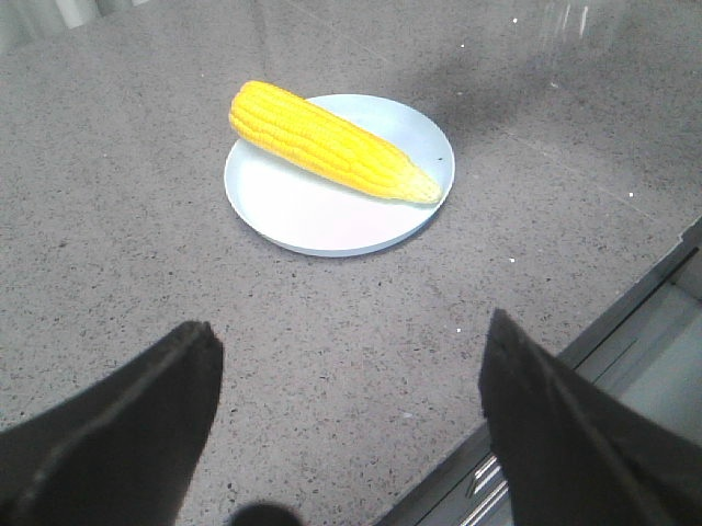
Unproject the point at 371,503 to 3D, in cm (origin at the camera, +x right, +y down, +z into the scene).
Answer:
(1.0, 13.9, 28.4)

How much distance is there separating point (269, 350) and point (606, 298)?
0.224 m

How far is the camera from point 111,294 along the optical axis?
0.382m

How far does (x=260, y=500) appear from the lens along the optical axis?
289 millimetres

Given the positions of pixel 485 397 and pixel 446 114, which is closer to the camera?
pixel 485 397

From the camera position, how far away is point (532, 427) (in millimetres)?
93

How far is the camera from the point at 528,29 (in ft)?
1.925

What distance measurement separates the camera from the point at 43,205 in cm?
44.7

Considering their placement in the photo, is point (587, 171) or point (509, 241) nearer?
point (509, 241)

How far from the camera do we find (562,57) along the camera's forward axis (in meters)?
0.546

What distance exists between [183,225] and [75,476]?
0.369 meters

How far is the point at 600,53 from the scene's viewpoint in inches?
21.51

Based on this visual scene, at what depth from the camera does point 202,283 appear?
38.4 centimetres

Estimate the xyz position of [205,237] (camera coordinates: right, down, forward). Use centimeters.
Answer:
(-11.2, -0.1, 41.3)

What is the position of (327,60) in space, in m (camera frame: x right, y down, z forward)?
(-0.026, -0.188, 0.570)

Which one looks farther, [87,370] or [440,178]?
[440,178]

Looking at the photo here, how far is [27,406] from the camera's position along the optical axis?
0.331 meters

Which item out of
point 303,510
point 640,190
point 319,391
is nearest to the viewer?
point 303,510

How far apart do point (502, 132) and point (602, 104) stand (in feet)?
0.327

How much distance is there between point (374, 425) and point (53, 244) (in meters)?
0.285

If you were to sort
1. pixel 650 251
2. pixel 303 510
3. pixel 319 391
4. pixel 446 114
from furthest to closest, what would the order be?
pixel 446 114 → pixel 650 251 → pixel 319 391 → pixel 303 510

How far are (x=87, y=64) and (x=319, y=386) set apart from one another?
47.0 centimetres

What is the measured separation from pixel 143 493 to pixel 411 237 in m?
0.329
